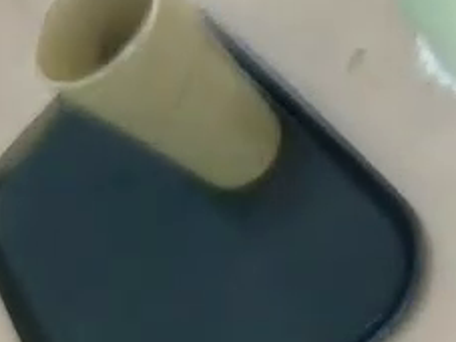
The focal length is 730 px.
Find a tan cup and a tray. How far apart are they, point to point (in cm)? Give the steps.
Tan cup: pixel (175, 85), depth ≈ 36.7 cm
Tray: pixel (175, 320), depth ≈ 46.6 cm
Gap across the image ≈ 12.7 cm
Depth gap = 46.6 − 36.7 = 9.9 cm
Distance = √(gap across the image² + depth gap²) = √(12.7² + 9.9²) = 16.1 cm
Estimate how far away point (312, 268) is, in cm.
43.0
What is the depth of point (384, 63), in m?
0.455
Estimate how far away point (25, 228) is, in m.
0.561
